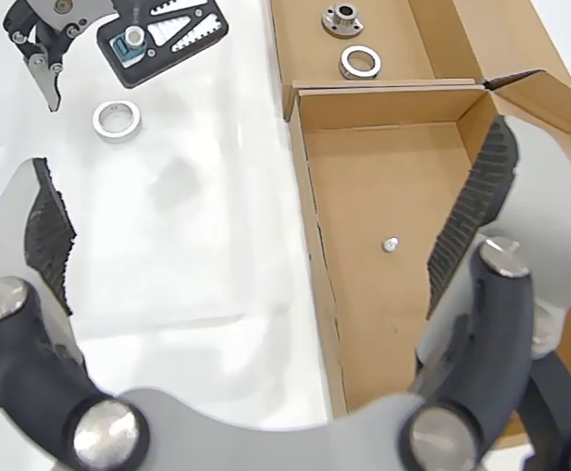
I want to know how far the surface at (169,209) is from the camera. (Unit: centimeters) 45.0
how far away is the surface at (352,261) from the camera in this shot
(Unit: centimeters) 45.2
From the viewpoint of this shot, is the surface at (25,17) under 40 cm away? yes
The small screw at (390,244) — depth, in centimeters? 44.9
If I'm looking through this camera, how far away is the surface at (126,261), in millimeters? 430
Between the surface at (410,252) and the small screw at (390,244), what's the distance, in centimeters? 2.8
